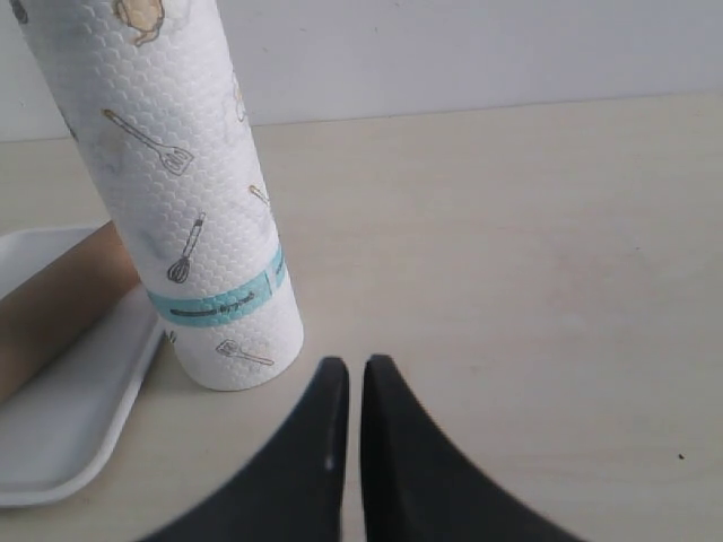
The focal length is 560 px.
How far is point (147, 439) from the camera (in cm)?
32.3
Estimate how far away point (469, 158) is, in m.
0.563
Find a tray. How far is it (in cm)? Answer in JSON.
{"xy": [68, 417], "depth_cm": 34.0}
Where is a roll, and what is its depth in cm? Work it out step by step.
Pixel: (181, 186)
Edge pixels: (107, 206), (252, 136)
Apparent size = sqrt((252 - 107)^2 + (206 - 136)^2) = 161 px
Real size ≈ 7.8 cm
Depth = focal length * real size / apparent size = 560 * 7.8 / 161 = 27.1 cm
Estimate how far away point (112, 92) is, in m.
0.228
